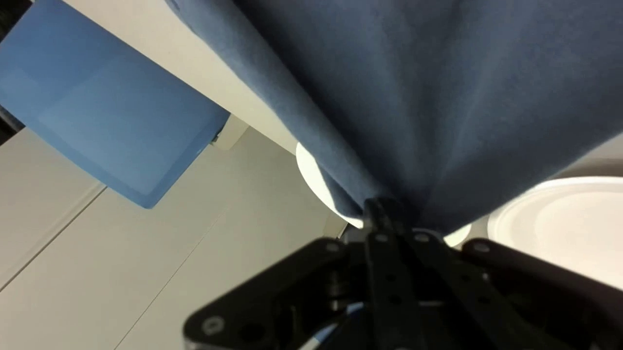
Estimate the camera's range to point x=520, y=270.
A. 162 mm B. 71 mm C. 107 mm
C.
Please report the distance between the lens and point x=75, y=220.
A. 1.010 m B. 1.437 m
B.
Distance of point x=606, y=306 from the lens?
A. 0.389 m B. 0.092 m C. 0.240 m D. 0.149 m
B.
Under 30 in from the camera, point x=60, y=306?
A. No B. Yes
A.
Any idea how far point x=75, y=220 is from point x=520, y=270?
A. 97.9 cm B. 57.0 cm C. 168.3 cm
C.
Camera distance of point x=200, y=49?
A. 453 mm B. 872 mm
A.
